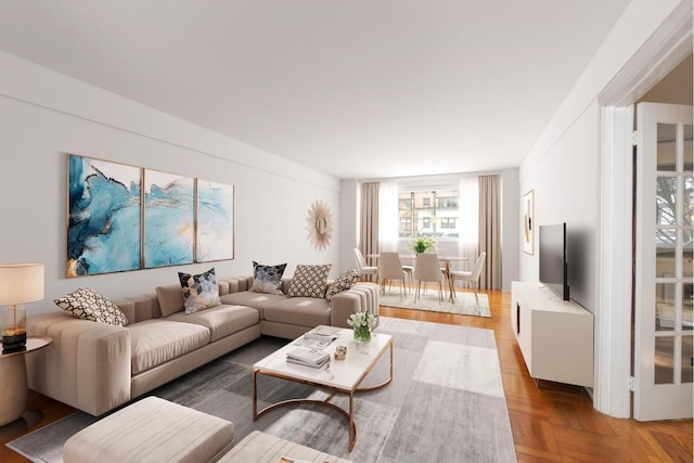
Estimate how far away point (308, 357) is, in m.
2.078
